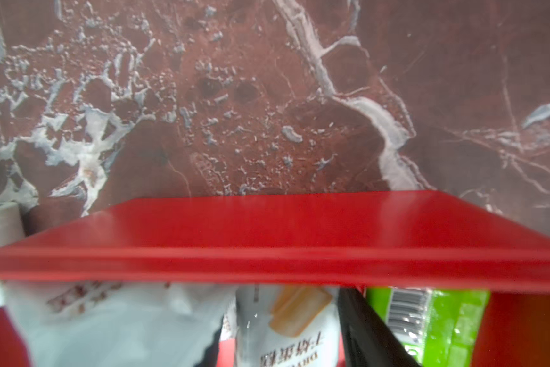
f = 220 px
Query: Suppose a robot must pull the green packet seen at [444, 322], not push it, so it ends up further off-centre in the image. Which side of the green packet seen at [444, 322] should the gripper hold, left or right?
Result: right
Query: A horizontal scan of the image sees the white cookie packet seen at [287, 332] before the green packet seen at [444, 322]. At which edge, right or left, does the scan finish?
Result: right
